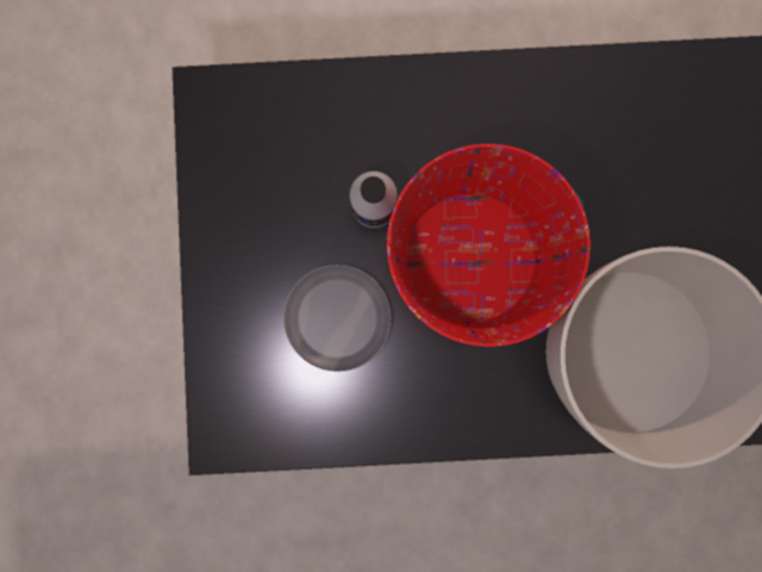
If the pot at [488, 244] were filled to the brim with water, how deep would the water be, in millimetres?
175

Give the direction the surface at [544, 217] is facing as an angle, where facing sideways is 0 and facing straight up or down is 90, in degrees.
10

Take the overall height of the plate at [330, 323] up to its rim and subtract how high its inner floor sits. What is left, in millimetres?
11

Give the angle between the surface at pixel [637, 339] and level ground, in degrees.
0

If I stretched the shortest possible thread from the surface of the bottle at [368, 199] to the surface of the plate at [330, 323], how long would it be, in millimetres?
58

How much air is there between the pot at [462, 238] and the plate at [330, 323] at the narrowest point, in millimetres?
33

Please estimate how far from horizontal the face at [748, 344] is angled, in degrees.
85

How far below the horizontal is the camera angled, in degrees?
87

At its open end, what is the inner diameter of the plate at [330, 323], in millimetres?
137

